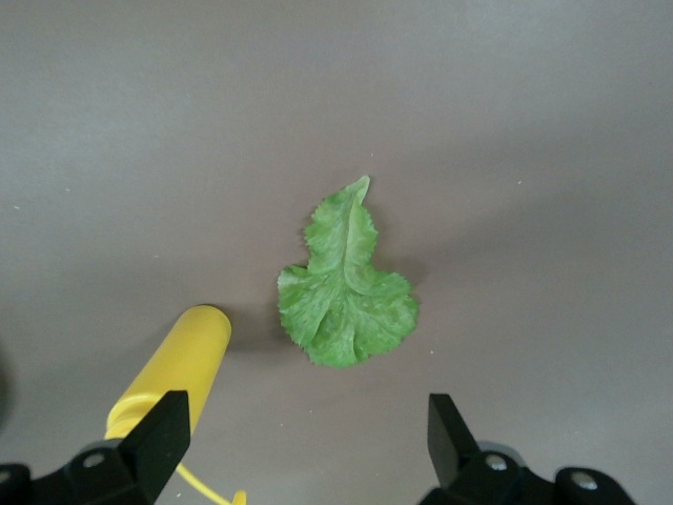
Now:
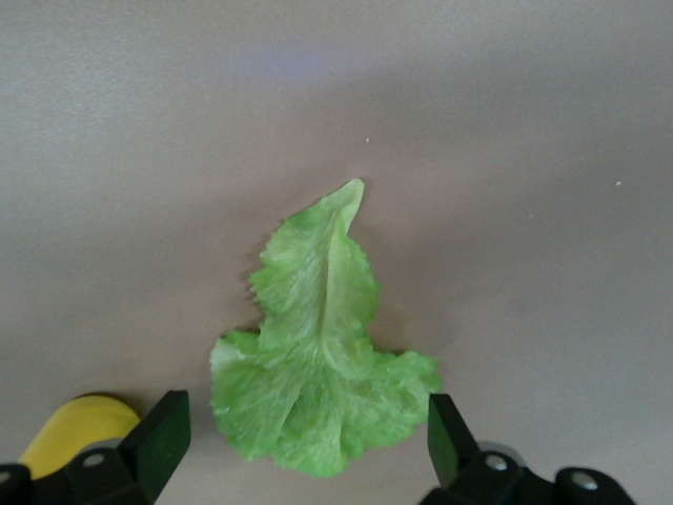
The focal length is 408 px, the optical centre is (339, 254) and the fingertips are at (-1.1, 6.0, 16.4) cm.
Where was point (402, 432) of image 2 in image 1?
[393, 341]
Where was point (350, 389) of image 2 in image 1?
[360, 307]
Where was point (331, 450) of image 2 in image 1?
[348, 345]
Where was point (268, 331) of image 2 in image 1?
[313, 263]
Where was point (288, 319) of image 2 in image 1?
[325, 257]
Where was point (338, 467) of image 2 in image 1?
[351, 359]
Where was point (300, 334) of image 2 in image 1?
[331, 266]
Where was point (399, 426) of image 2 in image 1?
[391, 336]
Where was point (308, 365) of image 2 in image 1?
[335, 288]
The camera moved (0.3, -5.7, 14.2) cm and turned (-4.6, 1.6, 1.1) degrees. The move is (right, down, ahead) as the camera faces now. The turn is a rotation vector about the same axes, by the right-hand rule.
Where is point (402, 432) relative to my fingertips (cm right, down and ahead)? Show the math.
In image 1: (393, 341)
Lens distortion: small
With the camera's turn undone = (393, 341) rotated by (4.6, -1.6, -1.1) degrees = (382, 306)
Disparity in y = 306 - 432 = -126 px
Pixels from centre = 306 - 254 = 52 px
Depth = (focal length · move down - pixels from centre · move ahead) / disparity = (408 · (-5.7) - 52 · 14.2) / (-126) = (-2325.6 - 738.4) / (-126) = -3064 / (-126) = 24.3 cm
Right of the camera ≈ 3.8 cm
Down from the camera ≈ 10.8 cm
From the fingertips = (right, down, depth) - fingertips = (3.8, 10.8, 24.3) - (-1.1, 6.0, 16.4) = (4.9, 4.8, 7.9) cm
Between the fingers? no
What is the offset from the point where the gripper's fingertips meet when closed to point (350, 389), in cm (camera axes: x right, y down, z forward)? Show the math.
In image 1: (360, 307)
Lens distortion: small
With the camera's turn undone = (360, 307) rotated by (4.6, -1.6, -1.1) degrees = (349, 274)
Disparity in y = 274 - 389 = -115 px
Pixels from centre = 274 - 254 = 20 px
Depth = (focal length · move down - pixels from centre · move ahead) / disparity = (408 · (-5.7) - 20 · 14.2) / (-115) = (-2325.6 - 284) / (-115) = -2609.6 / (-115) = 22.7 cm
Right of the camera = (x - centre x) · depth / focal length = (350 - 339) · 22.7 / 408 = 0.6 cm
Down from the camera = (y - centre y) · depth / focal length = (389 - 254) · 22.7 / 408 = 7.5 cm
From the fingertips = (right, down, depth) - fingertips = (0.6, 7.5, 22.7) - (-1.1, 6.0, 16.4) = (1.7, 1.5, 6.3) cm
Between the fingers? no
